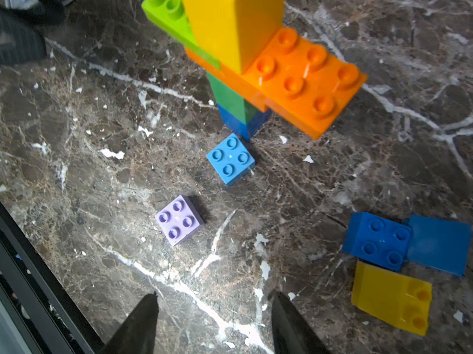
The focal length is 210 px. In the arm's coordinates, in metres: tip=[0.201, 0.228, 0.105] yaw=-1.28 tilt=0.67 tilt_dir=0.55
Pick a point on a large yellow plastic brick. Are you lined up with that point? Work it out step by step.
Large yellow plastic brick: at (393, 296)
Going straight down, the gripper lands at: (232, 266)
Gap right in the picture ≈ 0.111 m
Gap up in the picture ≈ -0.009 m
Picture right, in the arm's axes = (cos(yaw), sin(yaw)) = (cos(-1.28), sin(-1.28)) = (0.287, -0.958)
Picture up, in the arm's axes = (-sin(yaw), cos(yaw)) = (0.958, 0.287)
Move = gap right × picture right + gap up × picture up = 0.111 × (0.287, -0.958) + (-0.009) × (0.958, 0.287) = (0.023, -0.109) m
New position = tip + move = (0.201, 0.228) + (0.023, -0.109) = (0.224, 0.119) m
Distance to move = √(0.023² + (-0.109)²) = 0.111 m
Lined up (within 0.02 m)? 0.111 ≥ 0.02, so no
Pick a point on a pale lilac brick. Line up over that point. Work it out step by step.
Pale lilac brick: at (180, 221)
Going straight down, the gripper lands at: (232, 266)
Gap right in the picture ≈ -0.044 m
Gap up in the picture ≈ 0.036 m
Picture right, in the arm's axes = (cos(yaw), sin(yaw)) = (cos(-1.28), sin(-1.28)) = (0.287, -0.958)
Picture up, in the arm's axes = (-sin(yaw), cos(yaw)) = (0.958, 0.287)
Move = gap right × picture right + gap up × picture up = -0.044 × (0.287, -0.958) + 0.036 × (0.958, 0.287) = (0.022, 0.052) m
New position = tip + move = (0.201, 0.228) + (0.022, 0.052) = (0.223, 0.280) m
Distance to move = √(0.022² + 0.052²) = 0.056 m
Lined up before moving (within 0.02 m)? 0.056 ≥ 0.02, so no
